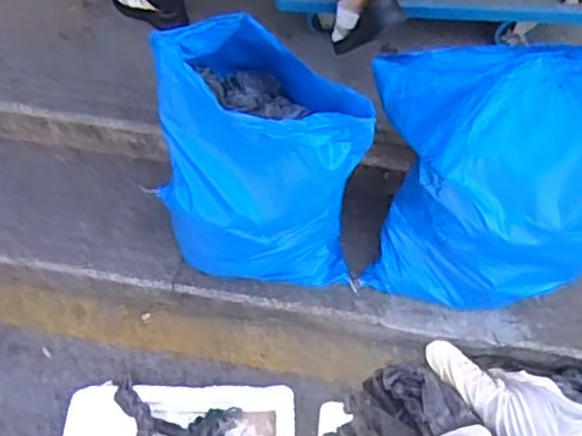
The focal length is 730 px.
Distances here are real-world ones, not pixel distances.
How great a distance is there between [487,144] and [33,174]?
3.382ft

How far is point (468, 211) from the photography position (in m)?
1.252

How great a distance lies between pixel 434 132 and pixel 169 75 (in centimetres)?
46.3

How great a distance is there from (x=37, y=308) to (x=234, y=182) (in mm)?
684

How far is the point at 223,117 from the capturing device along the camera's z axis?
45.25 inches

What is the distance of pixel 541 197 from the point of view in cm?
123.5

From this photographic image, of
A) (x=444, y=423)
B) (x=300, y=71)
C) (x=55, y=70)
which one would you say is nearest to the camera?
(x=444, y=423)

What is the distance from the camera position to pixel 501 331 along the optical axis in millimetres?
1463

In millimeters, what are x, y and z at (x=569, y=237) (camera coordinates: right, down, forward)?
(493, 35, 1308)

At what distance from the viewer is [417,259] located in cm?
144.6

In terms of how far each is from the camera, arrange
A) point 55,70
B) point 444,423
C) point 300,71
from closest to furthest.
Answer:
point 444,423 < point 300,71 < point 55,70

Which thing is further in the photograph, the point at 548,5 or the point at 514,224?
the point at 548,5

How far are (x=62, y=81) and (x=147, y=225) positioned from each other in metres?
0.373

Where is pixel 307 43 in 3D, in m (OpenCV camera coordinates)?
(0.038, -0.403, 1.694)

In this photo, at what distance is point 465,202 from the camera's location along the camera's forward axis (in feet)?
4.117

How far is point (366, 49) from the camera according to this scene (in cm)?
171.2

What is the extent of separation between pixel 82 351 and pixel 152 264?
24.3 cm

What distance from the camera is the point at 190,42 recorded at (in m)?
1.207

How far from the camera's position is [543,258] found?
52.79 inches

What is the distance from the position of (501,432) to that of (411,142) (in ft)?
3.142

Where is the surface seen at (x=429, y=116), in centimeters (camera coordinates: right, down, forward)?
(25.1, -18.3, 133.1)

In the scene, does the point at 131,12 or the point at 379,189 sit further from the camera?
the point at 131,12

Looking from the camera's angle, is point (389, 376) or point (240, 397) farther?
point (240, 397)
